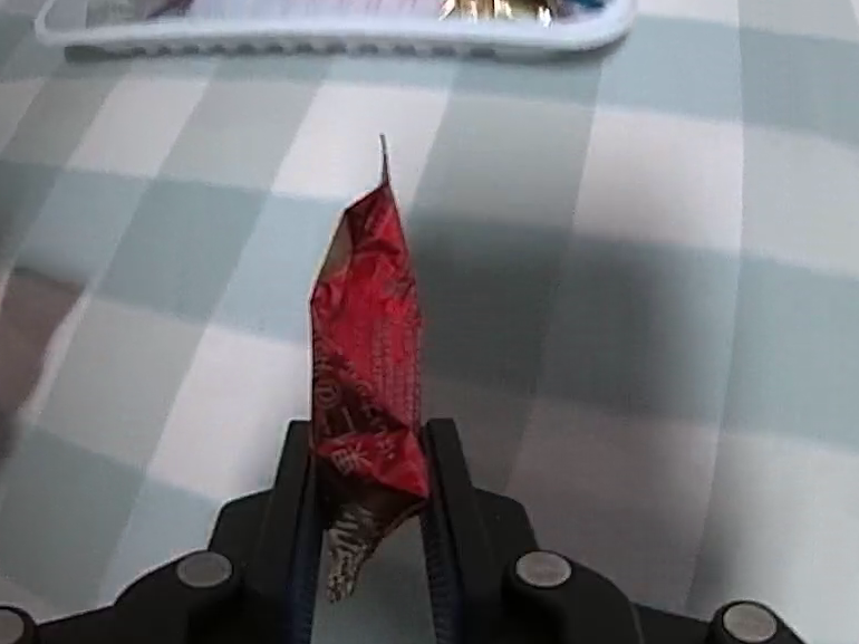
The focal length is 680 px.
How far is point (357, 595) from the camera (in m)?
0.164
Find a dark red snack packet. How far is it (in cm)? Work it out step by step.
Pixel: (367, 326)
Opposite edges: (312, 373), (419, 368)
Size in the image = √((419 - 312)² + (373 - 368)²) = 107 px
Actual size ≈ 1.7 cm
Depth = focal length × actual size / size in the image = 680 × 1.7 / 107 = 10.8 cm
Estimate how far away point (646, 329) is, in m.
0.180
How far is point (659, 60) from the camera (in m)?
0.226
